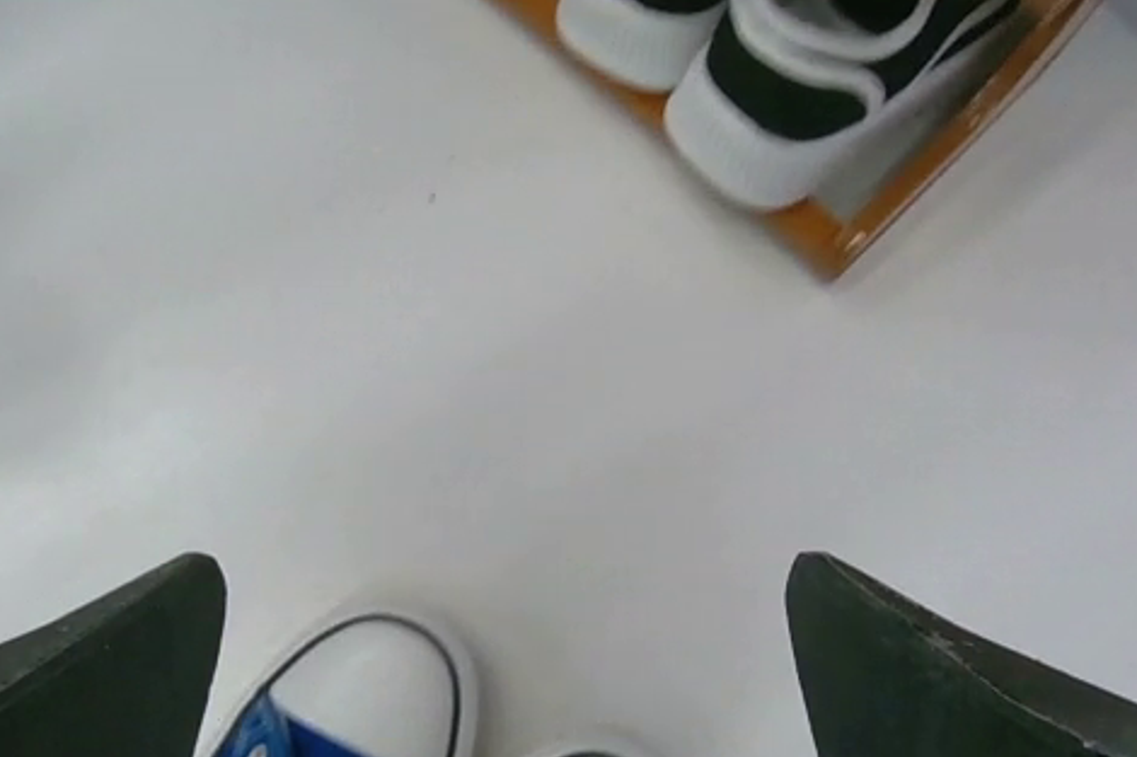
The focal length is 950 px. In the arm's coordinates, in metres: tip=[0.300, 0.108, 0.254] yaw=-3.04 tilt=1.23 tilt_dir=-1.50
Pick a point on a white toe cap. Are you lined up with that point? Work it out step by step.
White toe cap: at (378, 688)
Where the gripper would land if lowered vertically: (464, 710)
Offset right in the image ≈ -0.031 m
Offset up in the image ≈ 0.006 m
Image right, in the arm's axes = (cos(yaw), sin(yaw)) = (cos(-3.04), sin(-3.04)) = (-0.995, -0.101)
Image up, in the arm's axes = (-sin(yaw), cos(yaw)) = (0.101, -0.995)
Move = offset right × image right + offset up × image up = -0.031 × (-0.995, -0.101) + 0.006 × (0.101, -0.995) = (0.031, -0.003) m
Target = tip + move = (0.300, 0.108) + (0.031, -0.003) = (0.331, 0.105) m
Distance to move = √(0.031² + (-0.003)²) = 0.031 m
Lined up (within 0.02 m)? 0.031 ≥ 0.02, so no
